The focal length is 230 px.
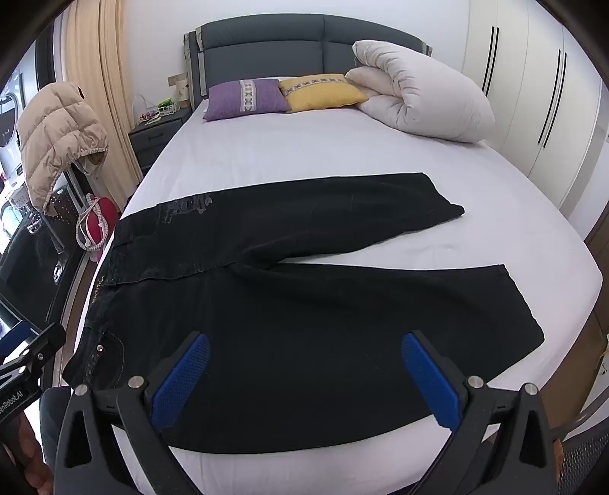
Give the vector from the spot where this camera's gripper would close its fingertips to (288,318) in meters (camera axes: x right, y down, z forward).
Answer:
(-0.023, 0.031, 0.144)

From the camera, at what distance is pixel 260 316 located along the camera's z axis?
0.894 feet

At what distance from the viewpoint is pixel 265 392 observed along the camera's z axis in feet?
0.706

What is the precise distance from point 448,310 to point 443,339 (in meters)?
0.045

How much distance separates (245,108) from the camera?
1033mm

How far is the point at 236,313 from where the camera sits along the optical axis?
0.272 metres

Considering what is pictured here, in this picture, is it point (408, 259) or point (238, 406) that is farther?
point (408, 259)

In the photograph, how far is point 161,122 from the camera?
59.57 inches

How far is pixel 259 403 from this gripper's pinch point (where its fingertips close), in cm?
14.2

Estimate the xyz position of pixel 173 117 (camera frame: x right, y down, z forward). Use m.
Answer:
(-1.164, -1.265, 1.542)

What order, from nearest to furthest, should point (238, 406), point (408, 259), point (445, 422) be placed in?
point (445, 422), point (238, 406), point (408, 259)

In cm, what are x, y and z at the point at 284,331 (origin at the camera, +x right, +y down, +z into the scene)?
(-2.5, 8.0, 26.3)

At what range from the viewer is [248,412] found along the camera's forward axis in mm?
198

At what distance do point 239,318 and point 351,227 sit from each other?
231 mm

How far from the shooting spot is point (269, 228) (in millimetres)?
372

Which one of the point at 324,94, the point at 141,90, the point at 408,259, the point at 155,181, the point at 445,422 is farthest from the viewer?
the point at 141,90

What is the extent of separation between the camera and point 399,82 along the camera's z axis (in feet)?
2.519

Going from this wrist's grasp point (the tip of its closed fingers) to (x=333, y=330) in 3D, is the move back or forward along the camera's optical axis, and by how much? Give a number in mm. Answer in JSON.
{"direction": "forward", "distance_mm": 137}

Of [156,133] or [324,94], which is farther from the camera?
[156,133]

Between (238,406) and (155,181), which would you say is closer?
(238,406)

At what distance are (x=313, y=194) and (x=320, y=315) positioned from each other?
256 mm

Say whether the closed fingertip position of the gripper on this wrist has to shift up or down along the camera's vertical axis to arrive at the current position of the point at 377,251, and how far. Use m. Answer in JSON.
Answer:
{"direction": "up", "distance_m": 0.053}

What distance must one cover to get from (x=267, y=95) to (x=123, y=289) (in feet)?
4.068

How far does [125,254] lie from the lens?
1.051 feet

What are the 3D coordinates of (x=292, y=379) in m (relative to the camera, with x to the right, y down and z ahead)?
(-0.014, 0.124, 0.227)

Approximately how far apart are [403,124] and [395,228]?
2.586ft

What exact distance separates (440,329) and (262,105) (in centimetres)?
127.8
